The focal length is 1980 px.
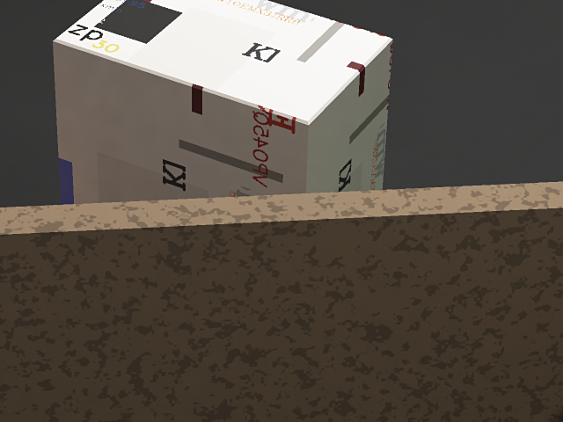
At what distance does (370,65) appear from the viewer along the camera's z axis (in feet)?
2.106

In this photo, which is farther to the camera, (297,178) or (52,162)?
(52,162)

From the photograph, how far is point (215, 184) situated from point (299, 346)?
0.132 metres

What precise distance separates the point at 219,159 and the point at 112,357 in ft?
0.439

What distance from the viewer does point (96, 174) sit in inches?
26.33

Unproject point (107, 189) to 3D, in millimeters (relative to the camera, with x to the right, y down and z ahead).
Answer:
(-59, -7, 670)

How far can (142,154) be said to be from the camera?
653 mm

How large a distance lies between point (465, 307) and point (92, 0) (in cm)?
52.7

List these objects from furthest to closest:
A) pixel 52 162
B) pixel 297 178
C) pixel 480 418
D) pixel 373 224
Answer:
pixel 52 162, pixel 297 178, pixel 480 418, pixel 373 224

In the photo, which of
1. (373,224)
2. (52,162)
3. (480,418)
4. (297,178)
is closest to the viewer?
(373,224)

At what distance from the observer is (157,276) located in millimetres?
503

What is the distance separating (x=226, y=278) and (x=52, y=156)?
1.328ft

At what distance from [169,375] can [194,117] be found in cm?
13.2

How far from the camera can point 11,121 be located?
91.9cm

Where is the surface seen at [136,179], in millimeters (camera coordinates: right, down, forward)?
(-48, -10, 661)

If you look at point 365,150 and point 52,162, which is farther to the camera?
point 52,162

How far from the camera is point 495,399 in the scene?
54.2 cm

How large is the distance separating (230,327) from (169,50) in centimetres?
15.2

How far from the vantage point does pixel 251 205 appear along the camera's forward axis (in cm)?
50.2

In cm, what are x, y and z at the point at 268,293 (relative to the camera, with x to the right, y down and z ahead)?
(-0.3, 2.1, 51.0)

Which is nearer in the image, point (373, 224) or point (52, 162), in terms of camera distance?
point (373, 224)

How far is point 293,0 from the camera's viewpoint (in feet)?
3.329

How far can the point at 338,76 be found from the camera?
63.2cm
